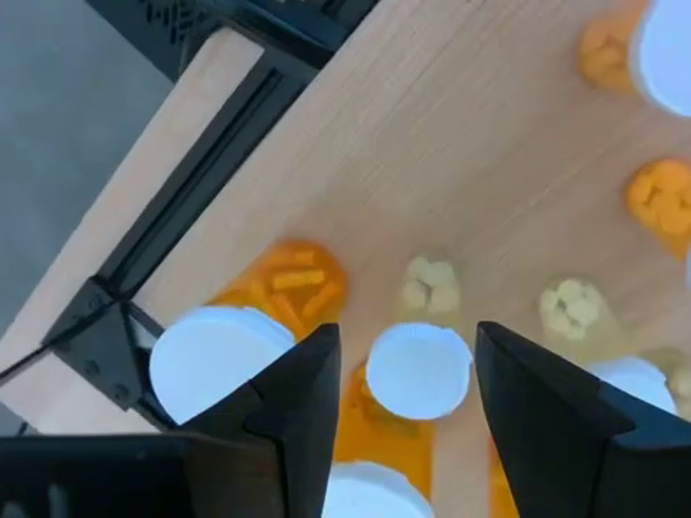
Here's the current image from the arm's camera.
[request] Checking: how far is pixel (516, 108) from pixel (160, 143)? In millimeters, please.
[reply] 163
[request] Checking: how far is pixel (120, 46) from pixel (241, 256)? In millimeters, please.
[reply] 1179
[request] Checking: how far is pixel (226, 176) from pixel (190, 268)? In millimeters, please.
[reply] 42
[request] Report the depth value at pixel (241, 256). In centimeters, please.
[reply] 19.1
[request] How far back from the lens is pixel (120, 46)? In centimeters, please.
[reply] 113.3
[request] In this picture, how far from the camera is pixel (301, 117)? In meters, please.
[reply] 0.162
